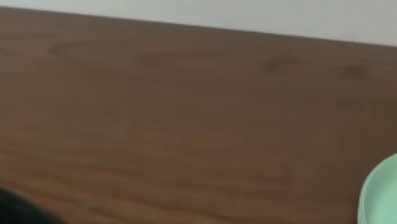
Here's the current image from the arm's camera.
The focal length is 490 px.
**Question:** Which of pixel <118, 145> and pixel <149, 38> is at the greater distance from the camera?
**Answer:** Pixel <149, 38>

**Question:** Estimate, in the real 3D scene, the distance from pixel <118, 145> to pixel <214, 51>. Give it in cm.
**Answer:** 19.7 cm

**Question:** Pick the farther one: pixel <199, 119> or pixel <214, 51>.
**Answer:** Pixel <214, 51>

**Question:** Tell me how far into the scene pixel <110, 30> sits, measured from the camera. Give it in cm.
**Answer:** 59.0 cm

**Question:** Along the viewing direction, how far away is pixel <194, 55> (cm)?
**Answer:** 54.6 cm

**Question:** For the log: distance between pixel <262, 62> and pixel <110, 30> (cm)?
**Answer:** 19.0 cm

